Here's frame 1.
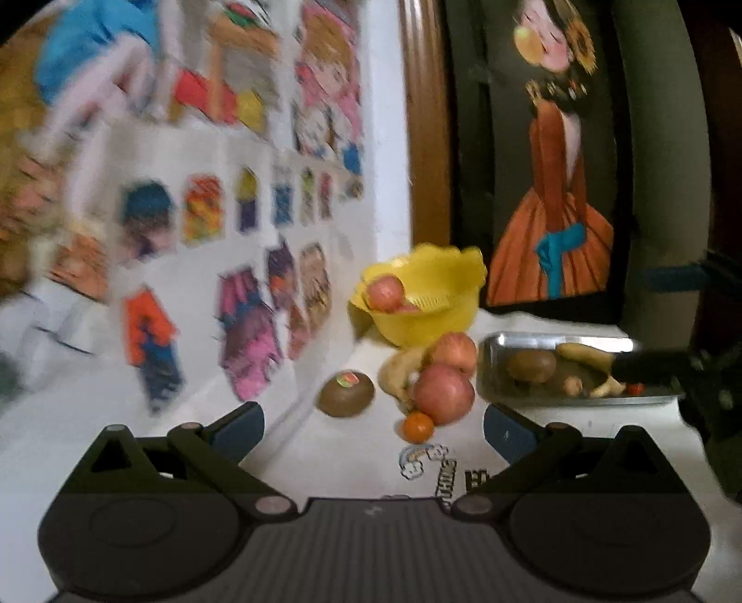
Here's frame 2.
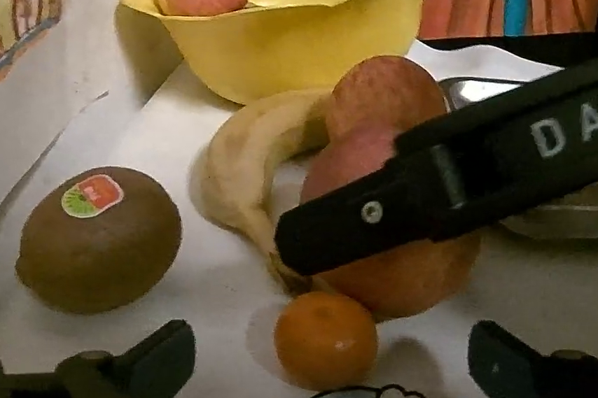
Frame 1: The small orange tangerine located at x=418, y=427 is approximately 3.3cm in width.
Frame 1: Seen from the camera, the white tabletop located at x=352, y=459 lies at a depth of 31.6cm.
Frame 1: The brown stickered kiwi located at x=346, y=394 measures 6.3cm across.
